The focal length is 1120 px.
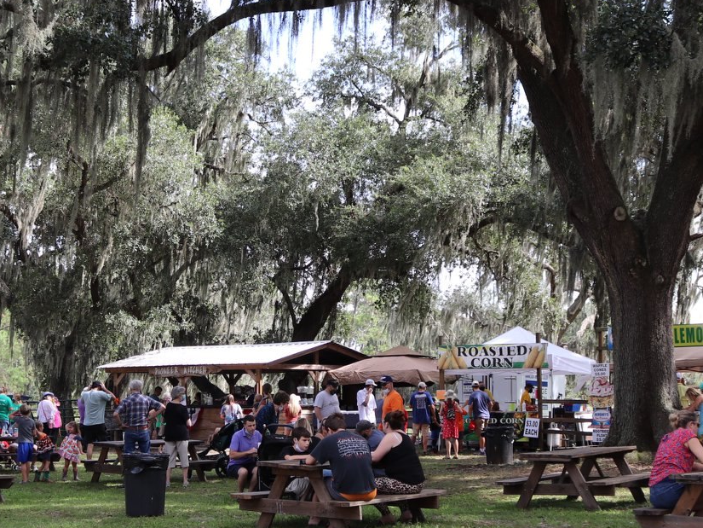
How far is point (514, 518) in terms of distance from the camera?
33.4 feet

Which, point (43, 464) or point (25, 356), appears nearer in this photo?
point (43, 464)

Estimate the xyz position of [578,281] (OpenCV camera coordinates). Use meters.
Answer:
(5.84, 0.46, 29.74)

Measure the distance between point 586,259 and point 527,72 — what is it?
9.60 metres

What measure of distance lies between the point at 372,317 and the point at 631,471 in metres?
33.9

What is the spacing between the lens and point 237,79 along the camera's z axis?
1112 inches

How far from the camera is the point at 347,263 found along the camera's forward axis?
26.2 meters

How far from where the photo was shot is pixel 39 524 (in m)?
9.88

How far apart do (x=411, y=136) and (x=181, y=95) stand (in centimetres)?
561

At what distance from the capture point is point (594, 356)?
32.8 metres

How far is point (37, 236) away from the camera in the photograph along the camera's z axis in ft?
82.5

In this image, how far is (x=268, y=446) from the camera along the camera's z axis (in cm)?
1197

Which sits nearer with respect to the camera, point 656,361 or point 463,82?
point 656,361

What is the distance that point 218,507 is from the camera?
11.3m

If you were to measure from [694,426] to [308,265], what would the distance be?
62.3ft

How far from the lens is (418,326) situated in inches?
1108

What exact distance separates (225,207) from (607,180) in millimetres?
12996

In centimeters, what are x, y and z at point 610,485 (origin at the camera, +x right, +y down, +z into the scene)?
(243, 210, 1078)

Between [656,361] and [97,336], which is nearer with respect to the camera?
[656,361]

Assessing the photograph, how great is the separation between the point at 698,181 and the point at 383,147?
42.4 ft

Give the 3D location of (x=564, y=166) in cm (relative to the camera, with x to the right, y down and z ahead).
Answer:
(275, -126, 1498)

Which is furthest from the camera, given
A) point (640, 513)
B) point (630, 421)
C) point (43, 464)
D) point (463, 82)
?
point (463, 82)

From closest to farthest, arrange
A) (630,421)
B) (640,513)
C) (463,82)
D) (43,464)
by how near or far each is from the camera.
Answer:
(640,513), (630,421), (43,464), (463,82)
